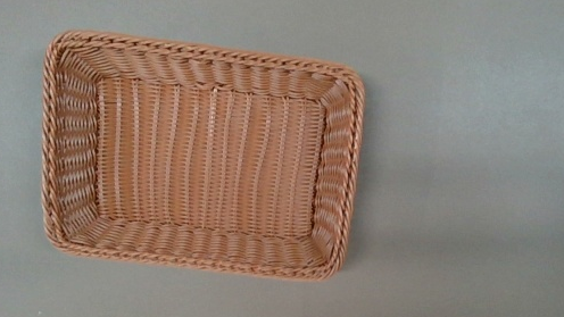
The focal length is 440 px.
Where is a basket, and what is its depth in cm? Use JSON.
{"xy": [196, 156], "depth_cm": 54.2}
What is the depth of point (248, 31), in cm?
52.1
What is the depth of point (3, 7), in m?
0.507
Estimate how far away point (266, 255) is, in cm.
53.7
